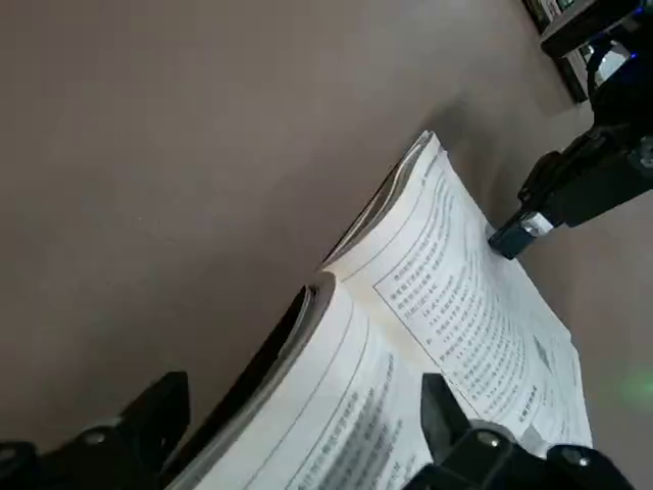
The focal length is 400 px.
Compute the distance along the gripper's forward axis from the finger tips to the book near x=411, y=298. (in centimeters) The book near x=411, y=298 is 5.9 cm ahead.
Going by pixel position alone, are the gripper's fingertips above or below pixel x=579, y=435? The gripper's fingertips appear above pixel x=579, y=435 in the image.
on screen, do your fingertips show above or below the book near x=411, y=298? The fingertips appear below the book near x=411, y=298 in the camera image.
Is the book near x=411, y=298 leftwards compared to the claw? no
